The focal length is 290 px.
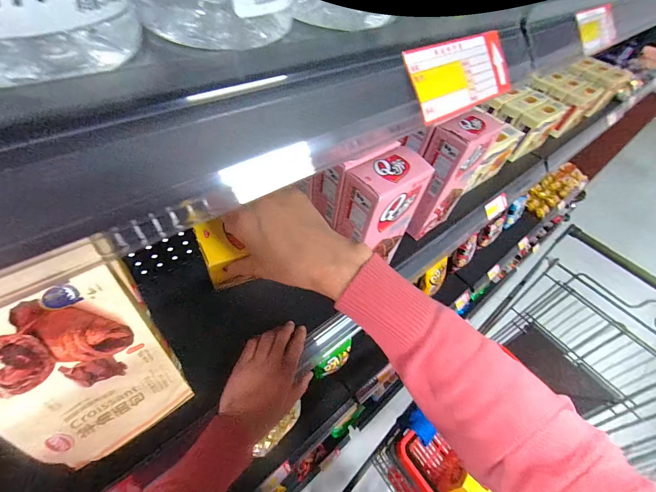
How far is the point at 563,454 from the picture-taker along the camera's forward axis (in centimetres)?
19.5

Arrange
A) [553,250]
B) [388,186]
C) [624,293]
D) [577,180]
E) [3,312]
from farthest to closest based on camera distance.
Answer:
[577,180], [553,250], [624,293], [388,186], [3,312]

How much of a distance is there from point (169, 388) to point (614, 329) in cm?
100.1

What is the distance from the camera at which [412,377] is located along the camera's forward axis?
23.9 cm

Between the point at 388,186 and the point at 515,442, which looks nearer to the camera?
the point at 515,442

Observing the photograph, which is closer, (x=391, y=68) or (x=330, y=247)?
(x=391, y=68)

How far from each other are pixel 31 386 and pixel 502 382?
40.0 cm

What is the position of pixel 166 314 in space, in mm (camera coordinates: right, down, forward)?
(-275, 116, 499)

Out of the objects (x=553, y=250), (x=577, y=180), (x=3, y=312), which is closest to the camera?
(x=3, y=312)

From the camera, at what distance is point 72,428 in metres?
0.302

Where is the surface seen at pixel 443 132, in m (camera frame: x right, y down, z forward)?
(0.175, -0.173, 0.446)

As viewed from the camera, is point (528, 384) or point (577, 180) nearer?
point (528, 384)

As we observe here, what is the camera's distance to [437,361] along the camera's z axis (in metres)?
0.225

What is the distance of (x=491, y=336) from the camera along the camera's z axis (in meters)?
0.973

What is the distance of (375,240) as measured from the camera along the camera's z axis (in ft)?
1.345

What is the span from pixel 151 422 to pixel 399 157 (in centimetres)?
44.8

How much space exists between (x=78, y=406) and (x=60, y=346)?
0.077 m

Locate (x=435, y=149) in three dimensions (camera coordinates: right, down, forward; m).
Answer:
(0.170, -0.154, 0.465)

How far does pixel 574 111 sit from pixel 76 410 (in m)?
1.236

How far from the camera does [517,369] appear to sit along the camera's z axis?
22.7 centimetres

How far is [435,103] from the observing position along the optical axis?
162mm

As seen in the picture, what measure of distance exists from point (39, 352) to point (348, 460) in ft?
3.709

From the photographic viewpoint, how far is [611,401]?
30.44 inches
